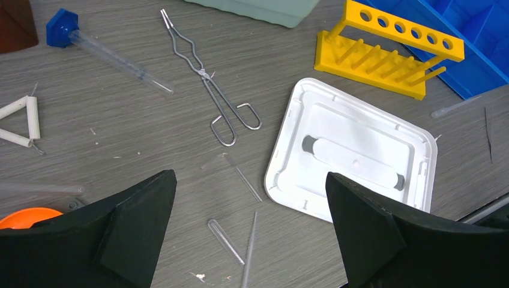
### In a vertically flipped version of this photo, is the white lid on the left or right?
right

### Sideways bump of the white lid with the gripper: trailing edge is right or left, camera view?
left

